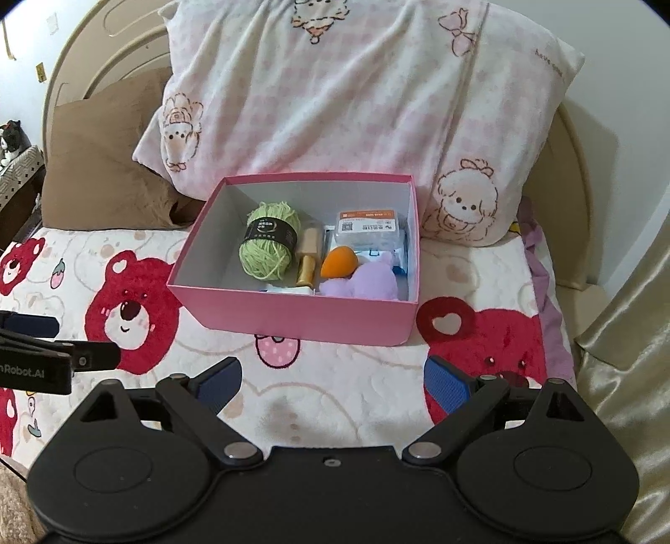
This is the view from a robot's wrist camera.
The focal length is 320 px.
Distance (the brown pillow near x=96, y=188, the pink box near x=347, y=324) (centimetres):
61.9
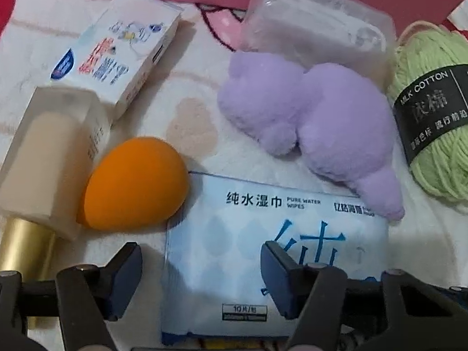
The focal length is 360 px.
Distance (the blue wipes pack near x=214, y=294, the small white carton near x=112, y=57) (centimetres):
12.8
